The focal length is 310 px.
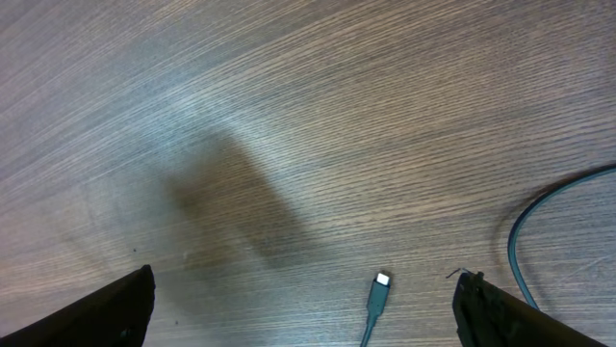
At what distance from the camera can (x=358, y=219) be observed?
0.225 metres

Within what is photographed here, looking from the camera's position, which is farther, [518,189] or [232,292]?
[232,292]

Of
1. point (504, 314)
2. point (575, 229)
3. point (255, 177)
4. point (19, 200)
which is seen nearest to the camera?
point (504, 314)

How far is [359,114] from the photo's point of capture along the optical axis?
21.7cm

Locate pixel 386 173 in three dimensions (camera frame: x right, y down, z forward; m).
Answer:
(0.056, 0.001, 0.215)

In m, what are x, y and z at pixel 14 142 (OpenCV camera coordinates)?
(-0.322, -0.034, 0.343)

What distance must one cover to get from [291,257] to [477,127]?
160 millimetres

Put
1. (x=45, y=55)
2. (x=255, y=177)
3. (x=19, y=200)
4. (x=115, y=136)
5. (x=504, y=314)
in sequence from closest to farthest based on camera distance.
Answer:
(x=504, y=314) → (x=255, y=177) → (x=115, y=136) → (x=45, y=55) → (x=19, y=200)

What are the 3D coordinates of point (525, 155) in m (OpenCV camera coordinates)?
(0.133, -0.010, 0.187)

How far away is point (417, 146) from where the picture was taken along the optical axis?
8.15 inches

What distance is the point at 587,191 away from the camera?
0.179 m

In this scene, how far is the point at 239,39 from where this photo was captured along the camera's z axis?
0.242 m

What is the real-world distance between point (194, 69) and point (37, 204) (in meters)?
0.251

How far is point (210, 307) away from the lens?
276mm

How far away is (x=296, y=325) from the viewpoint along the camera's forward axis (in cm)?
24.9

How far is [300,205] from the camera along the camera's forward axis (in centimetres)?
23.8

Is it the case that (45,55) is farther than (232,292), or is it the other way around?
(45,55)

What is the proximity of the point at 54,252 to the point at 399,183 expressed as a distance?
14.56 inches

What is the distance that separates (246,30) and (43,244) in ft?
1.071

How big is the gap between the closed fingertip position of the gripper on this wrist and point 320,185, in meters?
0.139

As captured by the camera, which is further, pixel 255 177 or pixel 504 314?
pixel 255 177

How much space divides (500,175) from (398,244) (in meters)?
0.078

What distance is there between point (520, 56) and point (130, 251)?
1.151ft

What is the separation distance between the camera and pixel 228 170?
256 millimetres

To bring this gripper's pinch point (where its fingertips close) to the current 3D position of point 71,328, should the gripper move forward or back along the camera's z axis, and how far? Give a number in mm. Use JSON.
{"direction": "back", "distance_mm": 33}

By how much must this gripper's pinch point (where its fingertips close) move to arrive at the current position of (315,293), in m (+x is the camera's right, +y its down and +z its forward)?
(0.008, 0.058, 0.146)

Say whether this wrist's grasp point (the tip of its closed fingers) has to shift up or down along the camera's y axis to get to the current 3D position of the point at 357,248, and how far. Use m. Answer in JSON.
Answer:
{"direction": "down", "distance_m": 0.020}
